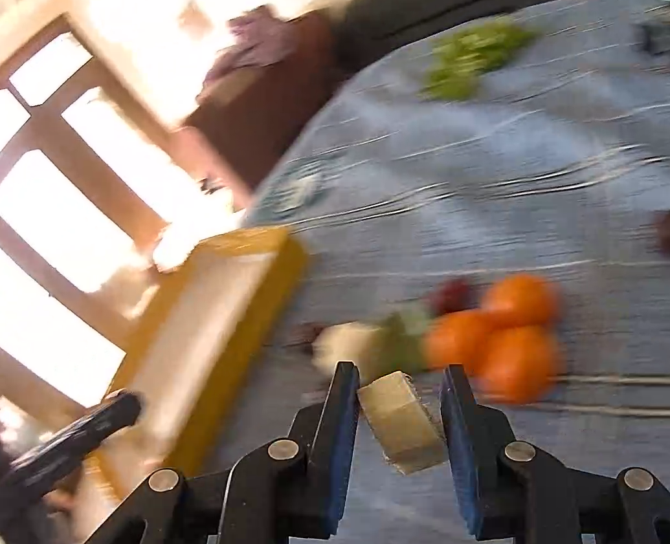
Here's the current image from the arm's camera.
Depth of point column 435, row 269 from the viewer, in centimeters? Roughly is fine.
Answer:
27
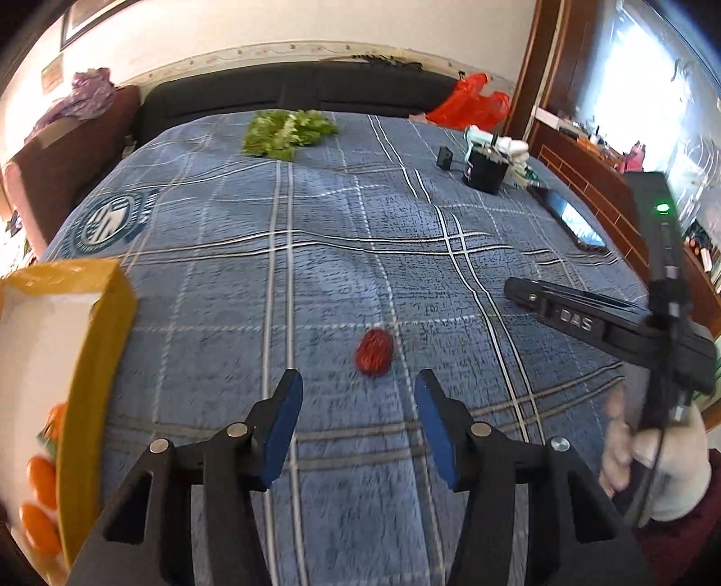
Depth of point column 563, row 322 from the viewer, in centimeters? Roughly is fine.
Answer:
12
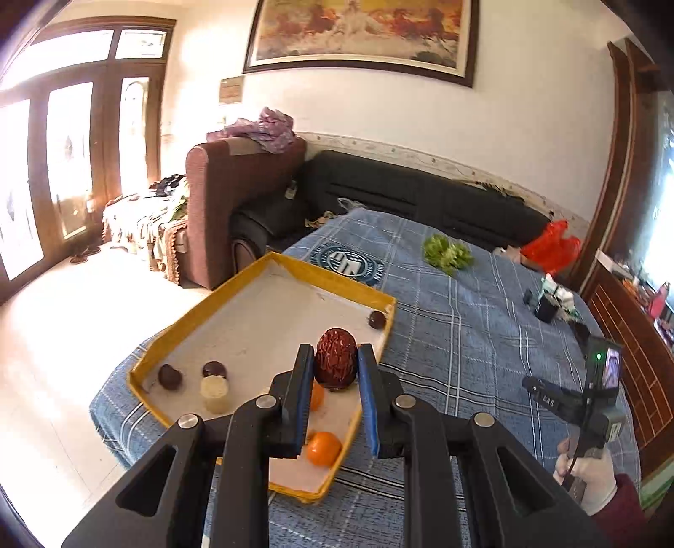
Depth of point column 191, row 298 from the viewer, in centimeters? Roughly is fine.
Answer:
146
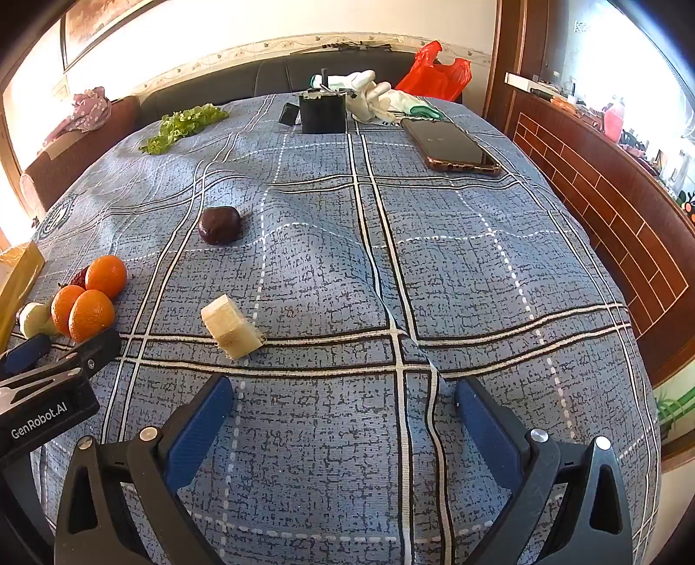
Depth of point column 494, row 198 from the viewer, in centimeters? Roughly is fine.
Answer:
18
